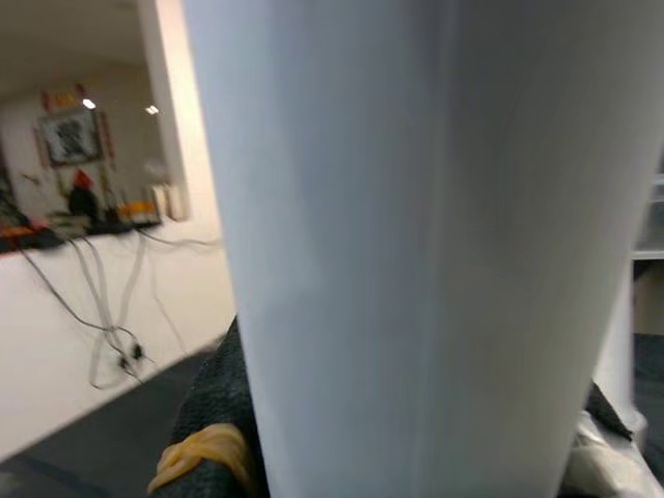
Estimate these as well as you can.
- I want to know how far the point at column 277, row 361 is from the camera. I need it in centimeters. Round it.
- Roughly 6 centimeters.
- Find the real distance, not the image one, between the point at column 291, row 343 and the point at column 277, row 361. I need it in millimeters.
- Just about 4 millimeters.
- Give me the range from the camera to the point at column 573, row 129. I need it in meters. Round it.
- It's 0.05 meters away.
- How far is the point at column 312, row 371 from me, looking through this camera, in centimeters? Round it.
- 6 centimeters from the camera.
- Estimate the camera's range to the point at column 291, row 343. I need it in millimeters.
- 62 millimeters, roughly.
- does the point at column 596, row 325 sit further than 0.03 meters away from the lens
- yep
